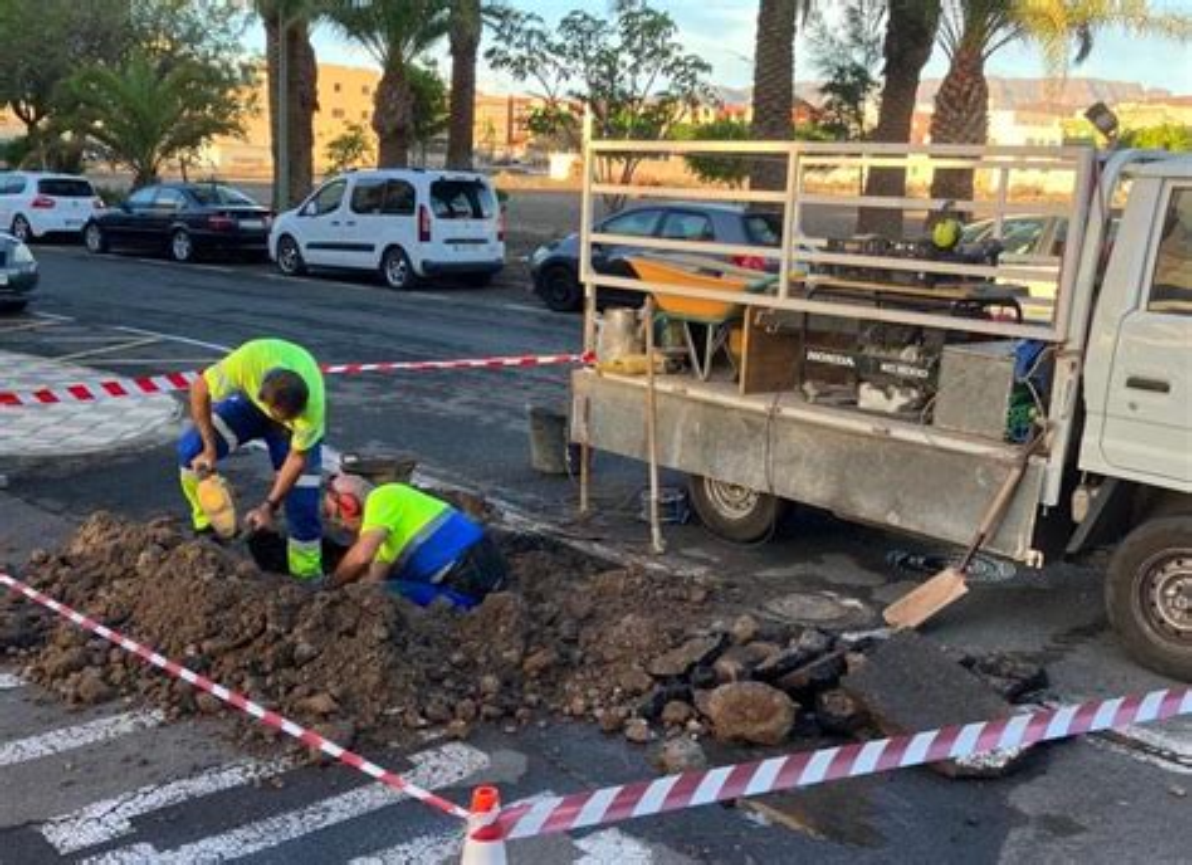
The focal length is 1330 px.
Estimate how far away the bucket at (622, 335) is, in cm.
803.1
